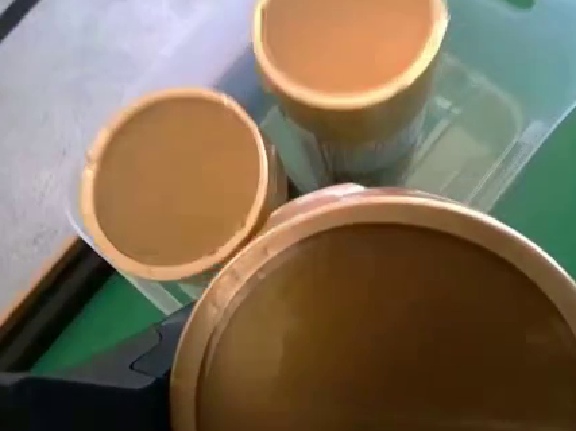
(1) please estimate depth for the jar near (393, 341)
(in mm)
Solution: 64 millimeters
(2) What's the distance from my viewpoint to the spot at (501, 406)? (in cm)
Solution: 6.1 centimeters
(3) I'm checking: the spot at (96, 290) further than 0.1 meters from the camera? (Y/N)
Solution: Y
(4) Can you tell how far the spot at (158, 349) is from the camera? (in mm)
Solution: 71 millimeters
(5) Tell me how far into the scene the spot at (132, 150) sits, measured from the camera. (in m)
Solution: 0.130 meters
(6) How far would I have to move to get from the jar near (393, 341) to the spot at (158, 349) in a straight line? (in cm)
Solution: 3.7 centimeters
